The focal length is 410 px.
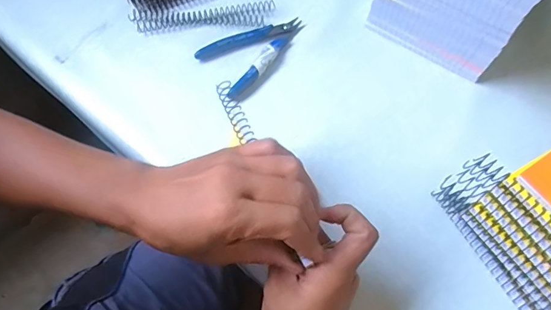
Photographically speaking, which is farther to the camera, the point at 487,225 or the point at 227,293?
the point at 227,293

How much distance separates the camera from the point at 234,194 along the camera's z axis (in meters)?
0.231

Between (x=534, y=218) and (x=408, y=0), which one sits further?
(x=408, y=0)

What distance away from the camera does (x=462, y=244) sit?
34.6cm

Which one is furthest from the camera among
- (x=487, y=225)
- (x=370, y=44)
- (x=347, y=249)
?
(x=370, y=44)

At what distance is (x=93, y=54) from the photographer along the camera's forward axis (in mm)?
440

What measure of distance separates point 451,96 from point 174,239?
0.318m

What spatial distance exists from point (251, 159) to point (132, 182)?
8.0 centimetres

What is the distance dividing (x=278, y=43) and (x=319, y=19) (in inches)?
2.49

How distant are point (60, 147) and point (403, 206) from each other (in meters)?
0.282

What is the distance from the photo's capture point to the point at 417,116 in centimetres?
41.2

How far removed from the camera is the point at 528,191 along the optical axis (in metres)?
0.288

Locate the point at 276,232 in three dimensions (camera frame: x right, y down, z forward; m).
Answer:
(0.000, 0.044, 0.230)

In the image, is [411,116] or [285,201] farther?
[411,116]

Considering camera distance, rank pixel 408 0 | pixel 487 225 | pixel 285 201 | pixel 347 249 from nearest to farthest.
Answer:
1. pixel 285 201
2. pixel 347 249
3. pixel 487 225
4. pixel 408 0

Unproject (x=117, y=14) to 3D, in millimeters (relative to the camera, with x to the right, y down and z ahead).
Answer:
(-180, -160, 462)

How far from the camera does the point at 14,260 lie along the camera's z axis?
1081mm

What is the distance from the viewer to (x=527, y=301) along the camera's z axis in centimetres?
31.2

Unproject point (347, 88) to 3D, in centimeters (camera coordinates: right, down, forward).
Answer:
(7.4, -6.9, 43.0)

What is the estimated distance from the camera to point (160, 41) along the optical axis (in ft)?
1.495

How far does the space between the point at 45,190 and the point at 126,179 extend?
0.191 ft

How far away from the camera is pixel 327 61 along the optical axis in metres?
0.445

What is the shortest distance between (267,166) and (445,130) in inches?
8.99
